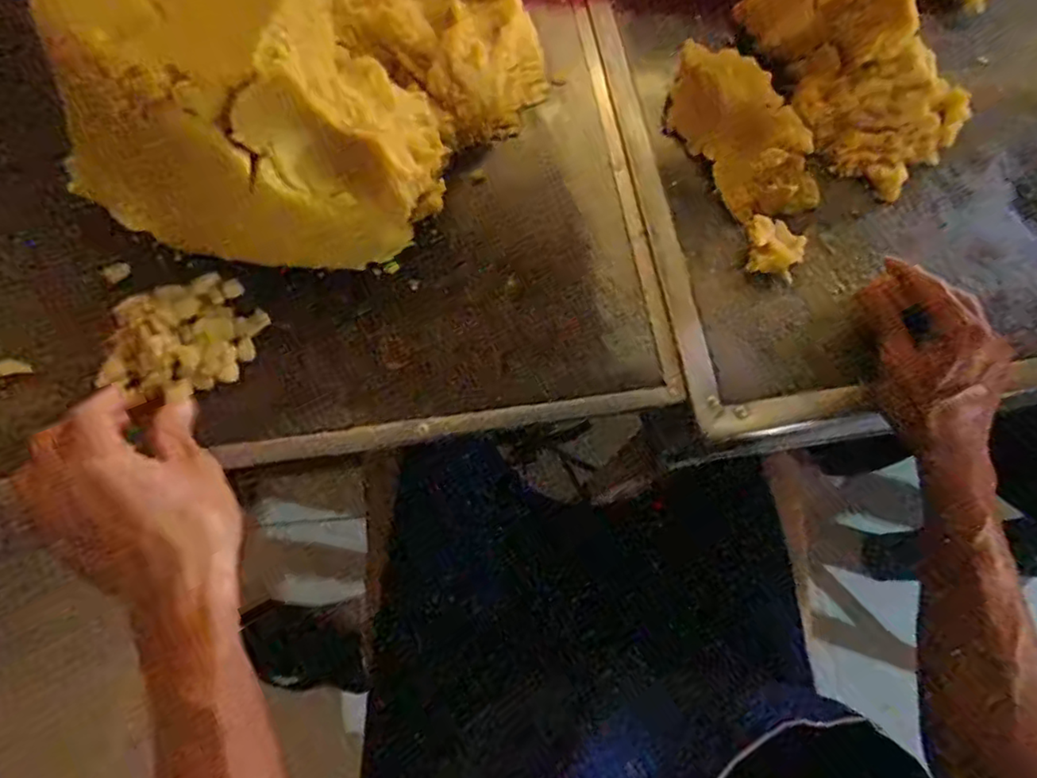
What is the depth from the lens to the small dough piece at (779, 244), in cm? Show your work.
Edge pixels: (776, 218), (776, 276)
True size across the line of sight ≈ 4.6 cm
Size in the image = 276 − 218 = 58 px
Focal length ≈ 620 px
Distance from the camera = focal length × true size ÷ size in the image = 620 × 4.6 ÷ 58 = 49.2 cm
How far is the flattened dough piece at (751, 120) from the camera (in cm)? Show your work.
Edge pixels: (684, 42), (812, 209)
True size across the line of sight ≈ 17.8 cm
Size in the image = √((812 − 684)² + (209 − 42)²) = 210 px
Distance from the camera = focal length × true size ÷ size in the image = 620 × 17.8 ÷ 210 = 52.6 cm
